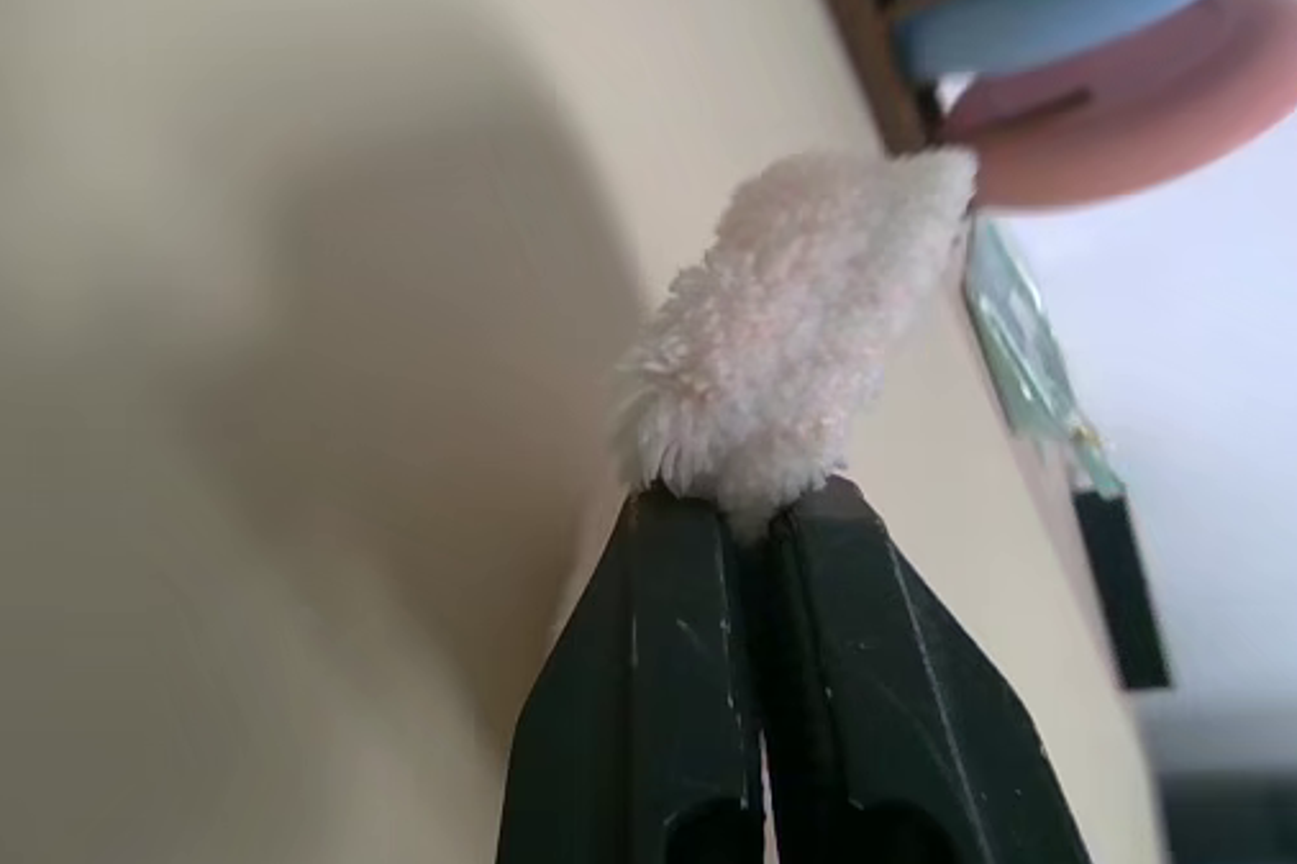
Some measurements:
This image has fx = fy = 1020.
Q: Give me the width of the towel, please.
A: 2.0 centimetres
Q: From this vantage point, how far off is the towel?
A: 8.7 centimetres
